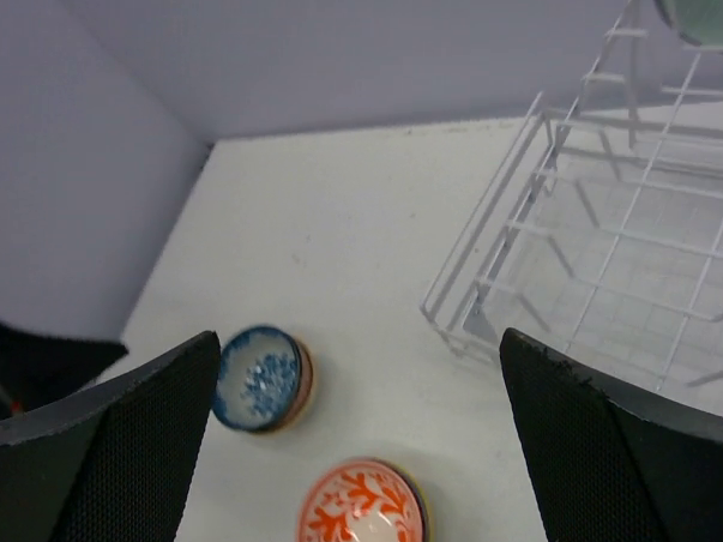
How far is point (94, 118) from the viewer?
2.561ft

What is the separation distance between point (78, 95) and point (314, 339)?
56.3 centimetres

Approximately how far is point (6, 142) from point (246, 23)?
385mm

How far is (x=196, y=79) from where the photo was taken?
79.6cm

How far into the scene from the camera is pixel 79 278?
2.541 ft

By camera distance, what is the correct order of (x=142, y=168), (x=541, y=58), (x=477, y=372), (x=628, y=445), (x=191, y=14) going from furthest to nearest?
(x=142, y=168) > (x=191, y=14) > (x=541, y=58) > (x=477, y=372) > (x=628, y=445)

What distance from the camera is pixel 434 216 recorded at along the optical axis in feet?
2.040

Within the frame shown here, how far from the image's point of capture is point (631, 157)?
0.532m

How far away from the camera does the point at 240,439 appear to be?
58.8 centimetres

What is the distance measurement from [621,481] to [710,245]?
481mm

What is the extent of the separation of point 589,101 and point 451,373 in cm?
38.9

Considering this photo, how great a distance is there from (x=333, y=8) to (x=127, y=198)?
0.498m

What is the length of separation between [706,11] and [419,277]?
37.2cm

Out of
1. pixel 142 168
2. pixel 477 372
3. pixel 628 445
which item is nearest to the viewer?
pixel 628 445

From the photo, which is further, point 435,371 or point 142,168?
point 142,168

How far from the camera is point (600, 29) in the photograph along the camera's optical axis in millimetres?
519

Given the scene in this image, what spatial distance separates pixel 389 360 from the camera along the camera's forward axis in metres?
0.554

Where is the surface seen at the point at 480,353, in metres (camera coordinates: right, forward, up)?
(0.129, 0.512, -0.089)

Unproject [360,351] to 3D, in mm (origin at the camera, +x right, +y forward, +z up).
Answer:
(-1, 575, -99)

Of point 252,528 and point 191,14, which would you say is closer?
point 252,528

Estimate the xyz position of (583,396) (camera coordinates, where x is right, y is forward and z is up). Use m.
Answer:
(0.046, 0.098, -0.026)

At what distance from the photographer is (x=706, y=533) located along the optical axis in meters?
0.062

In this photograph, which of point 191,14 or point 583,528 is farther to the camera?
point 191,14
